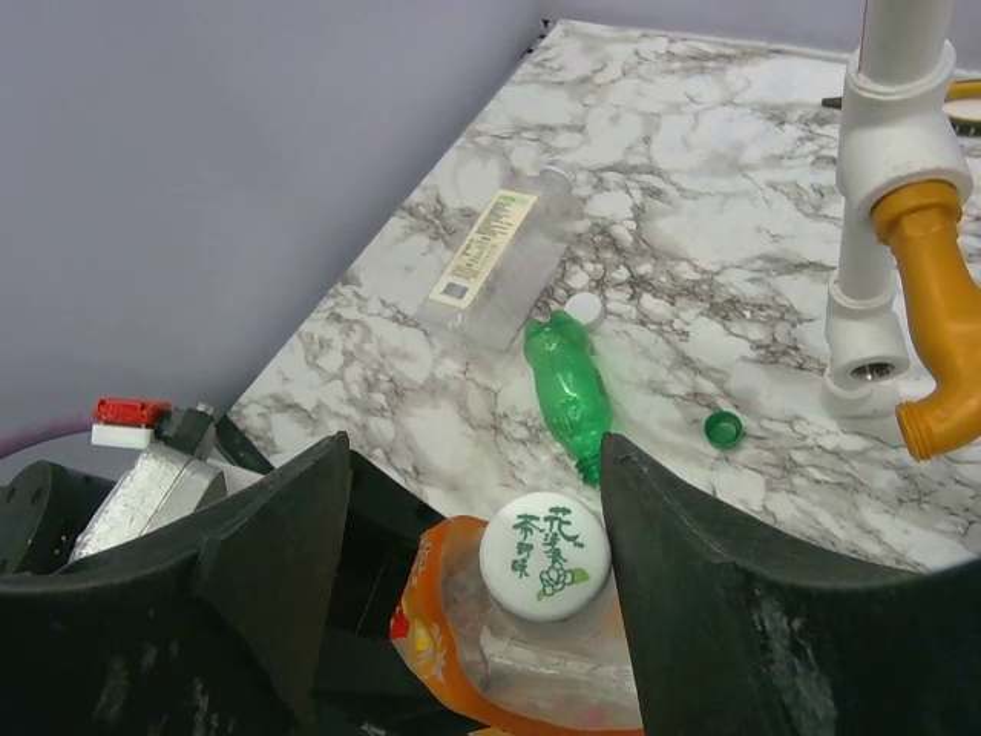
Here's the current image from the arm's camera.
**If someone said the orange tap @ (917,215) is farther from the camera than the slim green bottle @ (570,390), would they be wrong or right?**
wrong

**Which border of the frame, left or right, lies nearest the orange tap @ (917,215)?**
right

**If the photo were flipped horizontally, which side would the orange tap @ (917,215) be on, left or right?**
left

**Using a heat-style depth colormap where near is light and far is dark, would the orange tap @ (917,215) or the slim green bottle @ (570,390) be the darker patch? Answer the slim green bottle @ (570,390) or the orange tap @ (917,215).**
the slim green bottle

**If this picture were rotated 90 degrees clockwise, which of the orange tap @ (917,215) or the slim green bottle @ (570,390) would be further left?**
the slim green bottle

